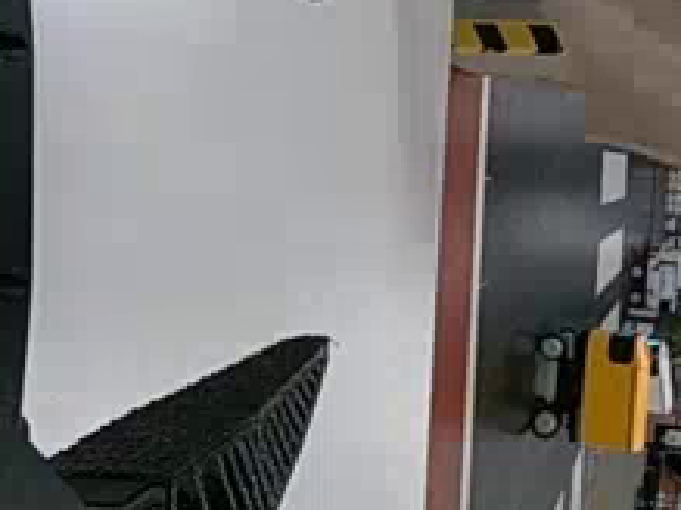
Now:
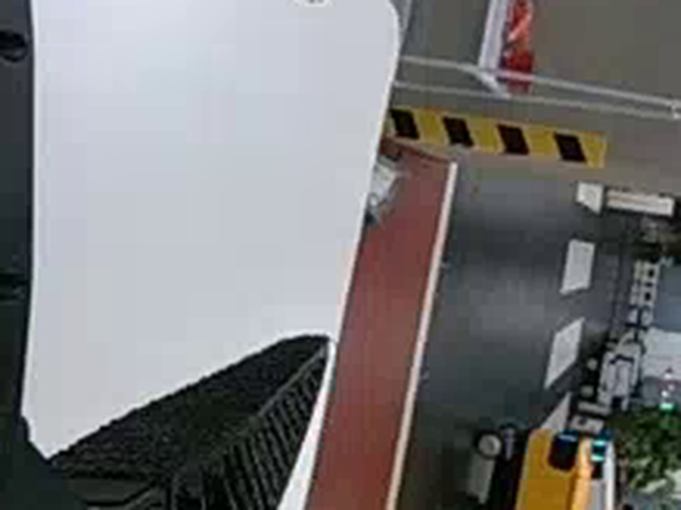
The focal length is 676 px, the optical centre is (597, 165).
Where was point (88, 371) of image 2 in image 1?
[281, 127]
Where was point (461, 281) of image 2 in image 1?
[505, 196]
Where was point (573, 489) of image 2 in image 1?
[635, 380]
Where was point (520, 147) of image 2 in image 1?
[552, 46]
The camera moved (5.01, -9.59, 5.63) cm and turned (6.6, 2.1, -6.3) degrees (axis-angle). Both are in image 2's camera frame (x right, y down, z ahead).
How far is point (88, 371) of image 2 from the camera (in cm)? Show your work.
Match in image 1: (281, 127)
Lens distortion: too large to triangulate
Depth by eye ≈ 31.4 cm
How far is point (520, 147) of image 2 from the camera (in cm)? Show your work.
Match in image 1: (552, 46)
Lens distortion: small
Corrected for the turn = (552, 46) rotated by (-6.6, -2.1, 6.3) degrees = (537, 119)
Shift in y = 119 - 147 = -28 px
Pixels from centre = 119 - 165 = -46 px
Depth = (focal length * move down - pixels from centre * move ahead) / shift = (676 * (-9.59) - (-46) * 5.63) / (-28) = (-6482.84 - (-258.98)) / (-28) = -6223.86 / (-28) = 222.3 cm
